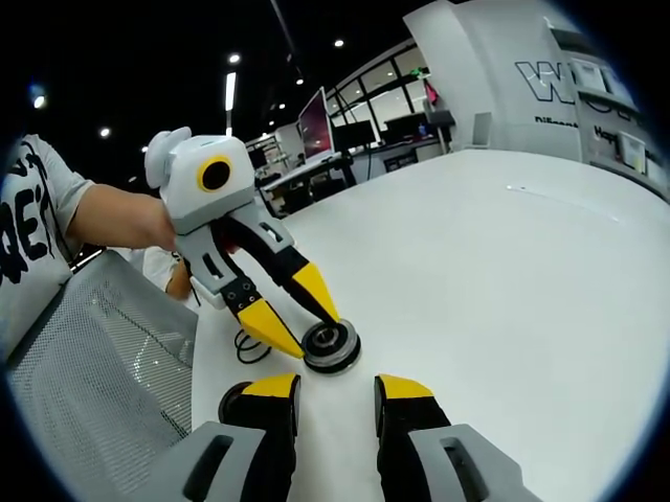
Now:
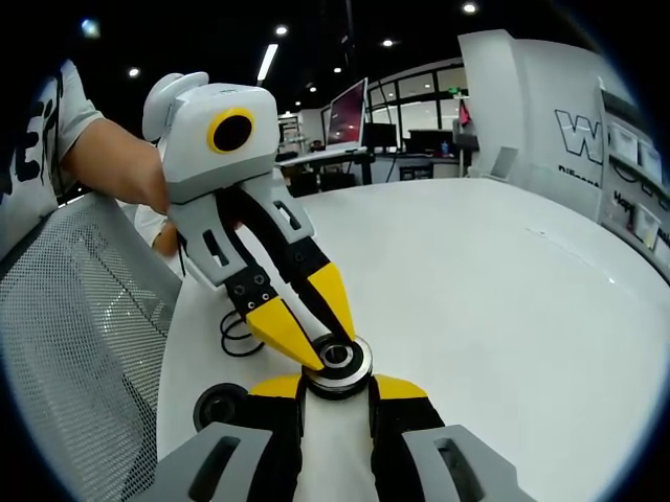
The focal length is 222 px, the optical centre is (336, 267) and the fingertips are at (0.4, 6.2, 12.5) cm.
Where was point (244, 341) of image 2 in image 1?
[255, 349]
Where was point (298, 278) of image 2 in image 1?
[287, 280]
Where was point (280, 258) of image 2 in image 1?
[270, 267]
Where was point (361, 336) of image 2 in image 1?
[346, 318]
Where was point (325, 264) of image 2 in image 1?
[305, 264]
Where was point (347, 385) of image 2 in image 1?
[336, 359]
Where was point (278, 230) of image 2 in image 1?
[266, 245]
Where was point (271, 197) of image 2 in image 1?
[257, 220]
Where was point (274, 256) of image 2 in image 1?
[266, 267]
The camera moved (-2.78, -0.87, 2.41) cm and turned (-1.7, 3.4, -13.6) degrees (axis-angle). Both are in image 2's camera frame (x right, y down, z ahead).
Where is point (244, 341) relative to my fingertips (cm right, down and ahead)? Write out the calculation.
Same point in image 1: (255, 349)
Lens distortion: too large to triangulate
Depth by eye ≈ 15.8 cm
Right of the camera ≈ -7.3 cm
Down from the camera ≈ 5.9 cm
Offset = (right, down, depth) − fingertips = (-7.3, 5.9, 15.8) − (0.4, 6.2, 12.5) = (-7.7, -0.3, 3.3) cm
Would the fingertips close on that exact spot? no
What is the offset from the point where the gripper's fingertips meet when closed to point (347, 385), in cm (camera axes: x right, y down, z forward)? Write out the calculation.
Same point in image 1: (336, 359)
Lens distortion: too large to triangulate
Depth by eye ≈ 10.7 cm
Right of the camera ≈ 0.6 cm
Down from the camera ≈ 6.4 cm
Offset = (right, down, depth) − fingertips = (0.6, 6.4, 10.7) − (0.4, 6.2, 12.5) = (0.2, 0.2, -1.8) cm
Would the fingertips close on that exact spot? yes
